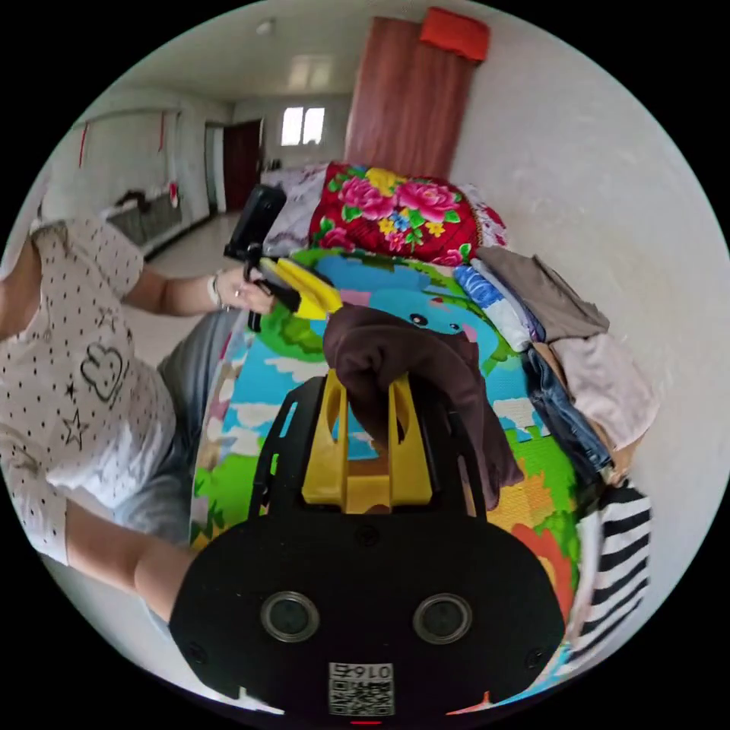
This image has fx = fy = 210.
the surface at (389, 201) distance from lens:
76.4 centimeters
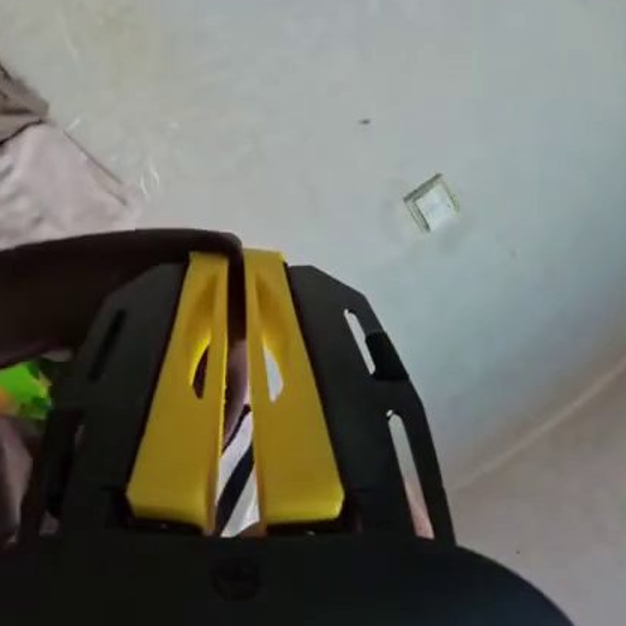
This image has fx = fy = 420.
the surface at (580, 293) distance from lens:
131.9 centimeters
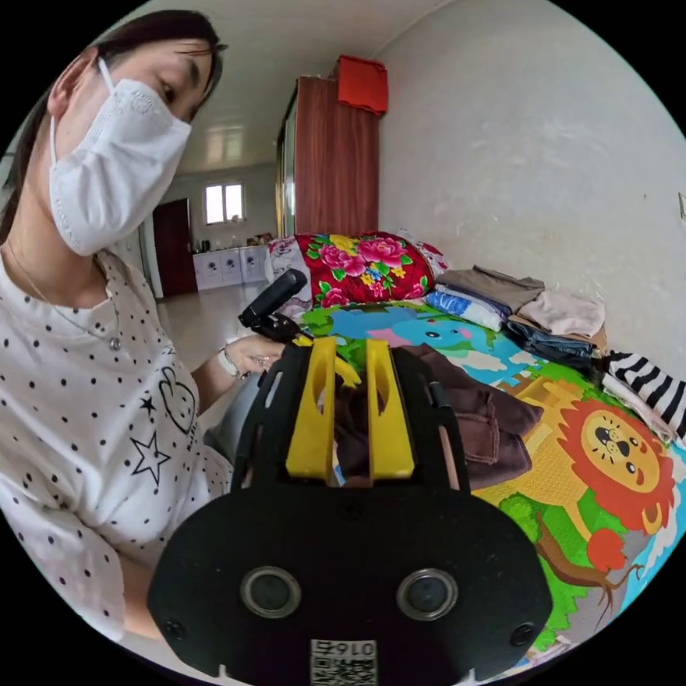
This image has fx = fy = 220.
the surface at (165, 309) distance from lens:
341.1 centimeters
